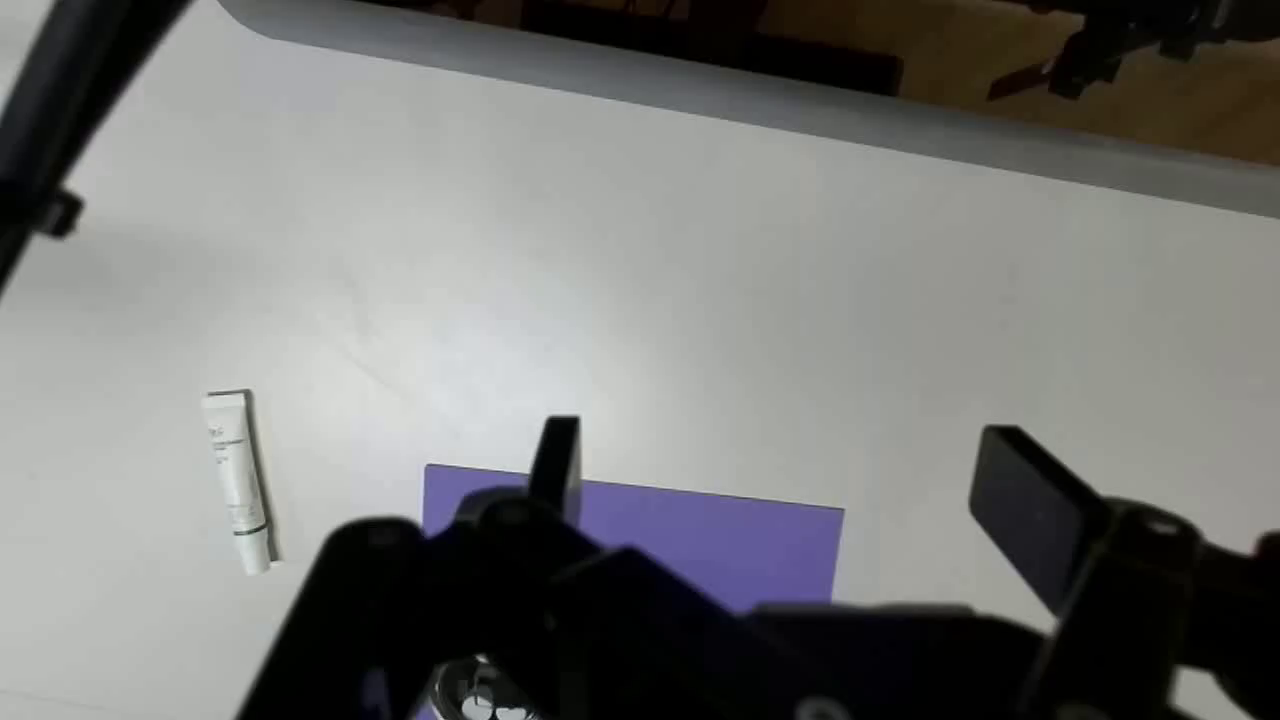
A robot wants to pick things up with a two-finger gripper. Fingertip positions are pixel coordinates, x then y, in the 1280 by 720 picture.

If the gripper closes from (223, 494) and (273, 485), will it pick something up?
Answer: Yes

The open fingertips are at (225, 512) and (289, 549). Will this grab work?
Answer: Yes

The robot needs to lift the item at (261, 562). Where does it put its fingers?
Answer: [[203, 479], [291, 501]]

